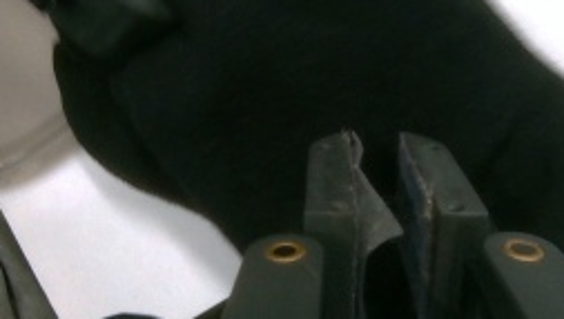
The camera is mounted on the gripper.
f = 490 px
**whats closer to the camera the spot at (32, 117) or the spot at (228, 79)**
The spot at (228, 79).

**In terms of distance from the camera, does the spot at (103, 92) exceed the spot at (50, 297)? Yes or no?**
No.

**Guess how far the spot at (235, 39) is from the lens.**
Roughly 9.6cm.

**Camera-to-spot at (373, 41) range?**
Roughly 9.7cm.

